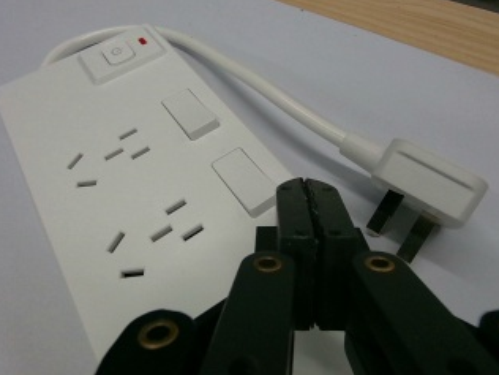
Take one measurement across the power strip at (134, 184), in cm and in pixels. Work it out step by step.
Physical size ≈ 8.3 cm
Endpoints: (44, 225), (249, 133)
Apparent size = √((249 - 44)² + (225 - 133)²) = 225 px
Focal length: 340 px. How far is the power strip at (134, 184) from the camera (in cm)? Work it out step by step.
Distance from the camera = focal length × physical size / apparent size = 340 × 8.3 / 225 = 12.5 cm
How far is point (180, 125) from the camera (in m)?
0.143
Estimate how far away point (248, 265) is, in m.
0.070
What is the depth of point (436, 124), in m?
0.171
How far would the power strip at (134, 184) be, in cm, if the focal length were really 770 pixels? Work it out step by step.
Distance from the camera = focal length × physical size / apparent size = 770 × 8.3 / 225 = 28.4 cm
